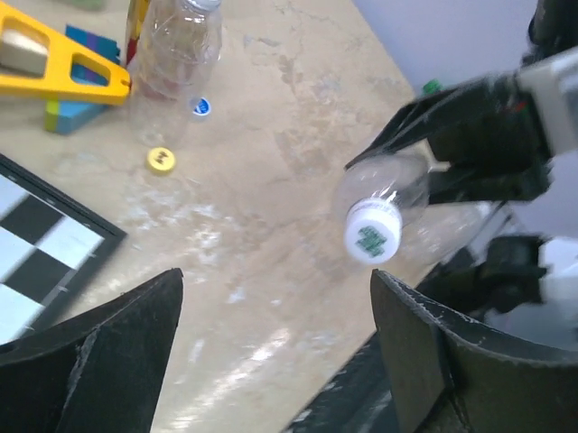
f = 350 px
Q: compared to the chessboard near x=57, y=243, is the white cap near x=372, y=238 closer to or farther from the camera?
A: Closer
Q: To put the bottle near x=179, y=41 where the chessboard near x=57, y=243 is, should it go right or left in the photo?
A: Left
Q: Keeping the camera still, which direction would the yellow cap near x=161, y=161 have to move to be centred left-to-right in the image? Answer left or right.
A: Right
Q: Relative to the yellow cap near x=161, y=161, where is the white cap near x=372, y=238 along the camera's left/right, up/down and forward/back axes?
A: Right 7.4 in, down 2.9 in, back 7.9 in
Q: Starting from the chessboard near x=57, y=243, which way in the image do you go to reach the bottle: up or down?
A: Up
Q: At a 0.7 in opening, is the yellow cap near x=161, y=161 narrow enough for the gripper fingers? Reply YES or NO.
A: NO
